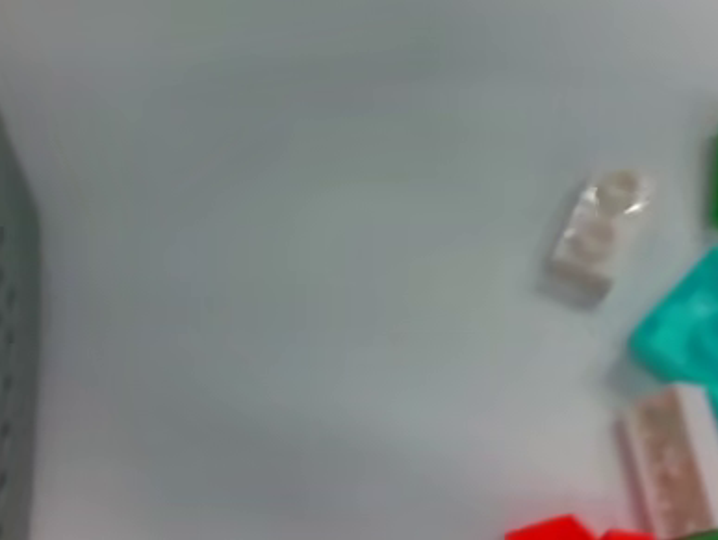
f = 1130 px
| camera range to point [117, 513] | 0.253 m |
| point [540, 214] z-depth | 0.287 m |
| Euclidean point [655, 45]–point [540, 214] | 0.061 m |
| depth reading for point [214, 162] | 0.292 m |
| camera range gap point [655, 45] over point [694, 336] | 0.045 m |
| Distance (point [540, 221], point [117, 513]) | 0.124 m |
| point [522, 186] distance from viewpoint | 0.290 m |
